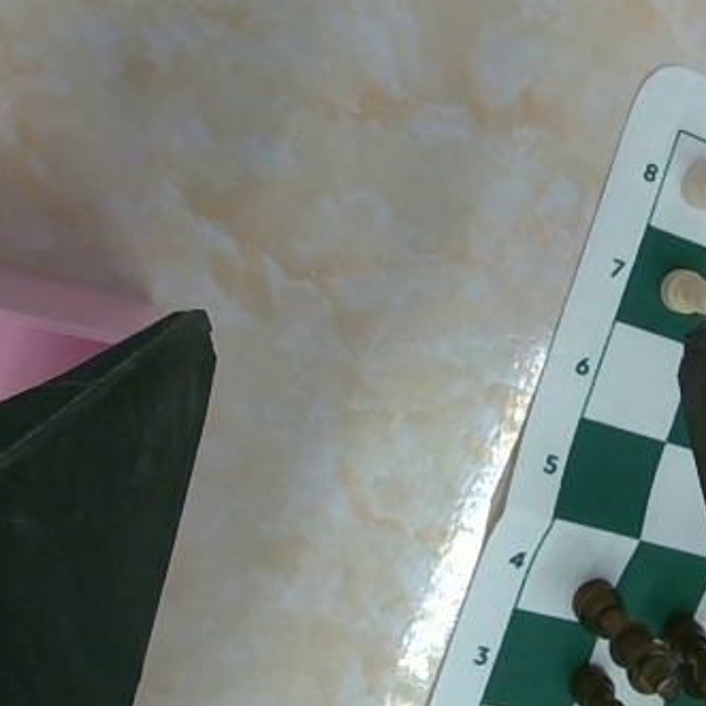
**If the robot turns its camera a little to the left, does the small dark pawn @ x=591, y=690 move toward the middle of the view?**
no

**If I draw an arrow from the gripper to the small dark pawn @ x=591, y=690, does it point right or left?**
right

